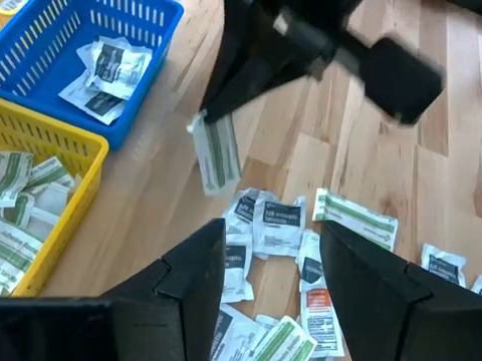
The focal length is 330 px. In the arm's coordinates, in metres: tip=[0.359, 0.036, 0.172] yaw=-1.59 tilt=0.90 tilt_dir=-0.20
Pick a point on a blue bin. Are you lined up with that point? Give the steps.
Blue bin: at (27, 64)
Where the gripper would land, going straight down: (214, 315)
Error right in the picture ~ -0.173 m
Error up in the picture ~ 0.185 m
Picture right, in the arm's axes = (cos(yaw), sin(yaw)) = (cos(-1.59), sin(-1.59)) = (-0.019, -1.000)
Picture up, in the arm's axes = (-sin(yaw), cos(yaw)) = (1.000, -0.019)
Move = error right * picture right + error up * picture up = -0.173 * (-0.019, -1.000) + 0.185 * (1.000, -0.019) = (0.188, 0.169) m
Target = tip + move = (0.359, 0.036) + (0.188, 0.169) = (0.547, 0.205) m
Length of the move = sqrt(0.188**2 + 0.169**2) = 0.253 m
Lined up (within 0.02 m)? 0.253 >= 0.02, so no
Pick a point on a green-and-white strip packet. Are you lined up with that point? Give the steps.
Green-and-white strip packet: at (373, 225)
Where the gripper would land, going straight down: (214, 315)
Error right in the picture ~ 0.147 m
Error up in the picture ~ 0.084 m
Picture right, in the arm's axes = (cos(yaw), sin(yaw)) = (cos(-1.59), sin(-1.59)) = (-0.019, -1.000)
Picture up, in the arm's axes = (-sin(yaw), cos(yaw)) = (1.000, -0.019)
Move = error right * picture right + error up * picture up = 0.147 * (-0.019, -1.000) + 0.084 * (1.000, -0.019) = (0.081, -0.149) m
Target = tip + move = (0.359, 0.036) + (0.081, -0.149) = (0.440, -0.113) m
Length of the move = sqrt(0.081**2 + (-0.149)**2) = 0.170 m
Lined up (within 0.02 m)? 0.170 >= 0.02, so no
